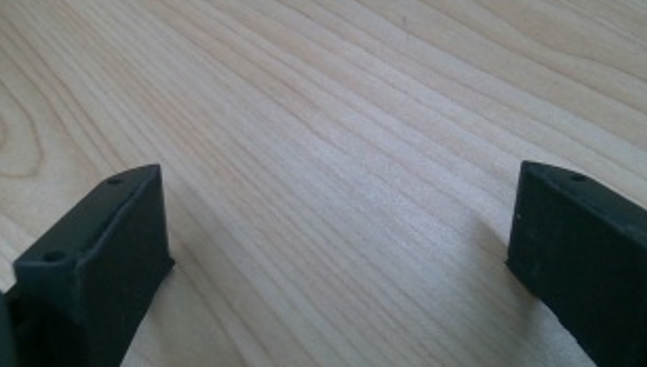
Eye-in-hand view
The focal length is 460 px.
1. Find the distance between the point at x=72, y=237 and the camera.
0.061 m.
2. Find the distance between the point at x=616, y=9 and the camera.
0.140 m.
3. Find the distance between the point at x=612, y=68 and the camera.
0.130 m.
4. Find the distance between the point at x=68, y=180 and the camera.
0.109 m.
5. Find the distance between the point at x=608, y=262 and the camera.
0.068 m.
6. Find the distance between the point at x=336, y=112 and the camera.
0.120 m.
